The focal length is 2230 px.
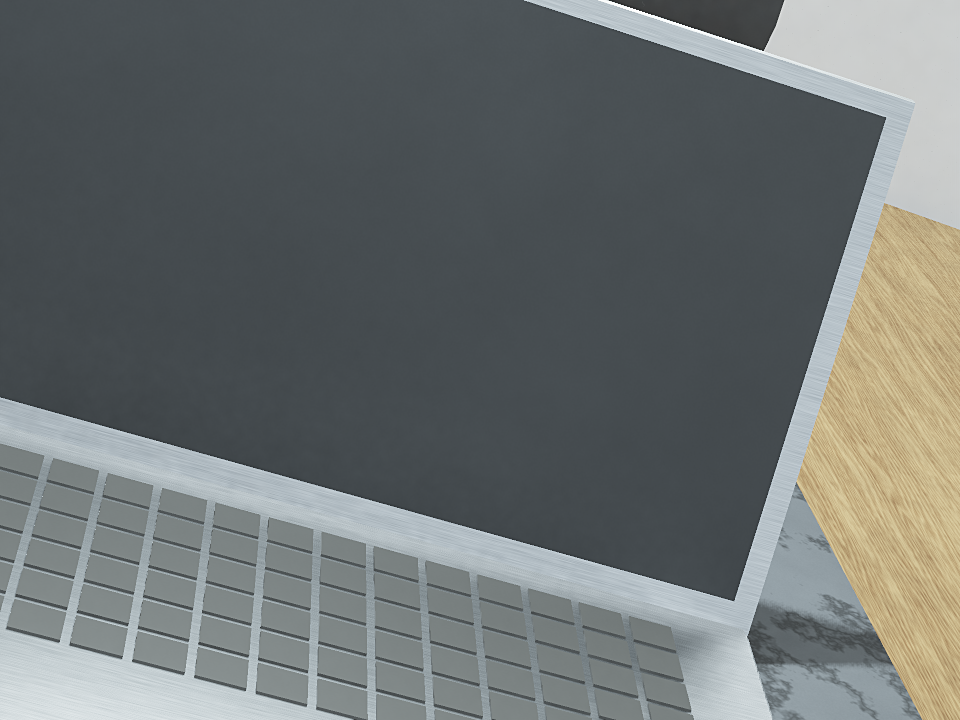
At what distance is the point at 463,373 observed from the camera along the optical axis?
78.8 cm

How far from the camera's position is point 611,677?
748 millimetres

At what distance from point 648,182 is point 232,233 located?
14.8 centimetres

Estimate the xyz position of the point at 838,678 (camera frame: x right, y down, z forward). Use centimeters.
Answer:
(13.4, 11.9, 83.2)

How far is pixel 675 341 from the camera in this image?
0.799 m

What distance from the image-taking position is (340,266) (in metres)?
0.777

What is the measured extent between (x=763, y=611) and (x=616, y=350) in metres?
0.135

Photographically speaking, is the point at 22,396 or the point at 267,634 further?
the point at 22,396

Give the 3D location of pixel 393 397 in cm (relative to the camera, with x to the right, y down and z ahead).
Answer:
(-3.0, 1.3, 78.5)

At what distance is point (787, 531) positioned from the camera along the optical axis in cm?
93.9

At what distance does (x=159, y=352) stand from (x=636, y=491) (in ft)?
0.582

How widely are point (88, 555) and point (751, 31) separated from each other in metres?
0.474

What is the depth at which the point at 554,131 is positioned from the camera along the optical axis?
783mm

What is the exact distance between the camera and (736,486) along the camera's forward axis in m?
0.808

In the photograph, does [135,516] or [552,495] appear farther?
[552,495]

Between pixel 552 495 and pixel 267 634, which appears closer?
pixel 267 634

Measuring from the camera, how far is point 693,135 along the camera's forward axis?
0.791m

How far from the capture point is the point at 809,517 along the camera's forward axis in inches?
37.81

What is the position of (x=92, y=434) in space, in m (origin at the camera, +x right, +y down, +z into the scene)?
(-0.134, 0.026, 0.771)

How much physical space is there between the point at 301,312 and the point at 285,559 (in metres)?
0.089

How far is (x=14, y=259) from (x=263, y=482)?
11.5 centimetres
